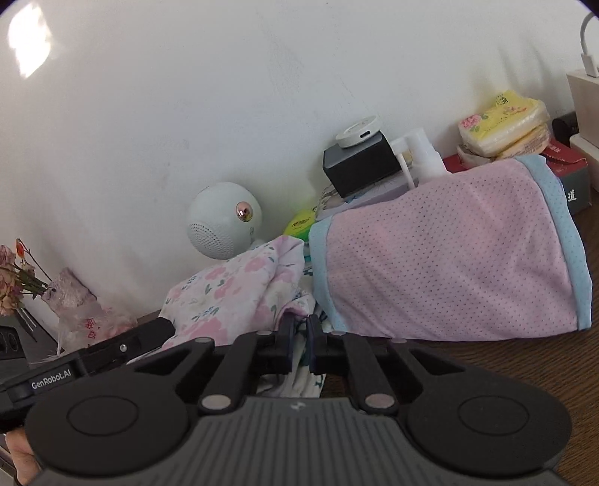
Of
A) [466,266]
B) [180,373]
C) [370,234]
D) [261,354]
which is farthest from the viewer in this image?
[370,234]

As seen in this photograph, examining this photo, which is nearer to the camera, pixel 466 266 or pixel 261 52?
pixel 466 266

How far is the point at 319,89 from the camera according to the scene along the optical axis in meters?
0.23

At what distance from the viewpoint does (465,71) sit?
0.18 m

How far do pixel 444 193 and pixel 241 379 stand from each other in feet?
0.44

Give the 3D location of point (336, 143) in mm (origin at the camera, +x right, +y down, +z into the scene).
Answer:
(36, -107, 259)

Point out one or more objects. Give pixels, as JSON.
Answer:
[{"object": "pink mesh garment", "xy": [449, 269]}]

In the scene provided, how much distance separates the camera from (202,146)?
0.29 meters

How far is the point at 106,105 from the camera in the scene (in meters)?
0.28

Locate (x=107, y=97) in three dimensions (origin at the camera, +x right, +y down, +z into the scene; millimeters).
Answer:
(-260, -211, 267)

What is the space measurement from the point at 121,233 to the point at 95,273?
23.8cm

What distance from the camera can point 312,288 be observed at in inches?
7.30

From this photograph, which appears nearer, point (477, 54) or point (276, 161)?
point (477, 54)

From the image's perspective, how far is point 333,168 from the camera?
210 mm

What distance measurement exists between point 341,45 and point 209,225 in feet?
0.70

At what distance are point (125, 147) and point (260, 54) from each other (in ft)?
0.76

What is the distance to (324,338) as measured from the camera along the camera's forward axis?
0.11 m

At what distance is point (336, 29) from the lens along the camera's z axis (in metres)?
0.18
